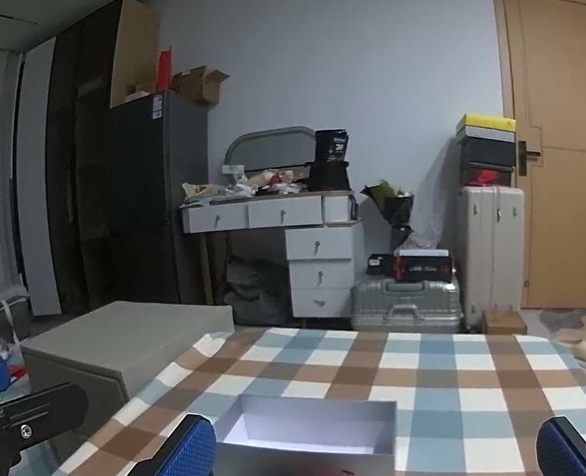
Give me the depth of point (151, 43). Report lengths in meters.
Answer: ~2.58 metres
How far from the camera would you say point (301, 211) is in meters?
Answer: ~1.91 metres
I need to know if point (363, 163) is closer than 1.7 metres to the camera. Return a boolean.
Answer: false
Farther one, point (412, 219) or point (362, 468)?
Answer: point (412, 219)
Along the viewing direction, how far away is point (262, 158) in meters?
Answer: ~2.38 metres
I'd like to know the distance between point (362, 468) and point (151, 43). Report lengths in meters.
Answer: ~3.11 metres
